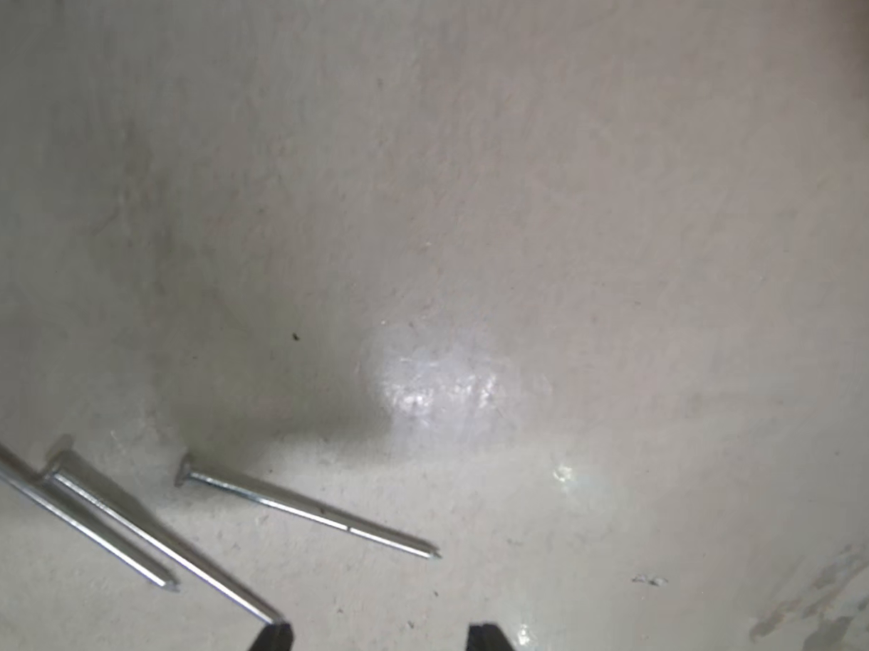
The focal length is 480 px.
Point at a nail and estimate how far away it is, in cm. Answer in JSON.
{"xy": [233, 483], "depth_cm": 11.2}
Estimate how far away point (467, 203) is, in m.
0.099
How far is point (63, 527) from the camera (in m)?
0.106
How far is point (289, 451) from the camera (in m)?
0.112
